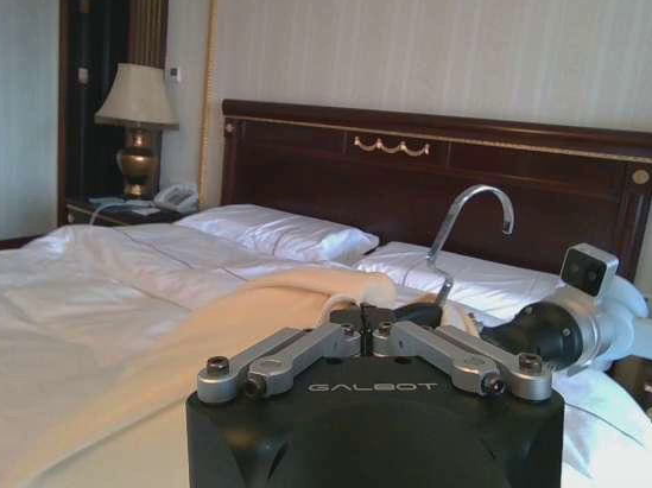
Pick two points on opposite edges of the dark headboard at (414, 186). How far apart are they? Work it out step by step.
Physical span ≈ 187.3 cm
Edge pixels: (224, 171), (649, 206)
Span in pixels = √((649 - 224)² + (206 - 171)²) = 426 px
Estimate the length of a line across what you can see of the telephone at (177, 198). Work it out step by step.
Physical span ≈ 21.8 cm
Edge pixels: (154, 198), (197, 198)
Span in pixels = 197 - 154 = 43 px
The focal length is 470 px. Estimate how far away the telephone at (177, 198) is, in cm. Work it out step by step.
Distance from the camera = focal length × physical span / span in pixels = 470 × 21.8 / 43 = 238.3 cm
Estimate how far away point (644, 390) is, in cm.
115.2
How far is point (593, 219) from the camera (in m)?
1.62
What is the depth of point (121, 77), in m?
2.46
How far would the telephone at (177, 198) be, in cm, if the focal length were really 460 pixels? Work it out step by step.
Distance from the camera = focal length × physical span / span in pixels = 460 × 21.8 / 43 = 233.2 cm
